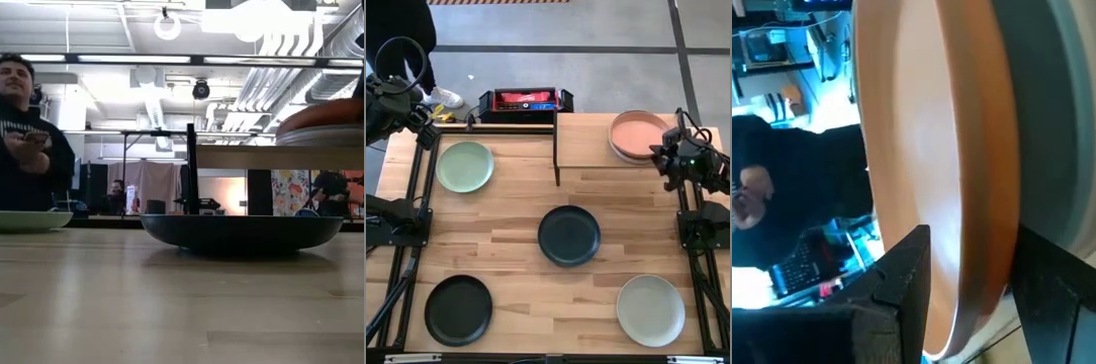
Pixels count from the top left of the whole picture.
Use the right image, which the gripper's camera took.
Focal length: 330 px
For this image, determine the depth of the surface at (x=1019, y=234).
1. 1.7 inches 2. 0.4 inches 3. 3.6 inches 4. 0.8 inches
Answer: 3.
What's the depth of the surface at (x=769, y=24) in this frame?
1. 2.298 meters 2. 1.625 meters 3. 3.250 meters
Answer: 3.
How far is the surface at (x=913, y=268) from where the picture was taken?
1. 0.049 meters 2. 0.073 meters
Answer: 2.
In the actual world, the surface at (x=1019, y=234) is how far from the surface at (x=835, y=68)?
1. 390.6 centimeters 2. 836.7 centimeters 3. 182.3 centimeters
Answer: 1.
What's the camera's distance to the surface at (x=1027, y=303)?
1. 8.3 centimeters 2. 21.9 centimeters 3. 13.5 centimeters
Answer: 1.
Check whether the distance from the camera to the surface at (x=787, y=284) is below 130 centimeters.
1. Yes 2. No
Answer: 2.
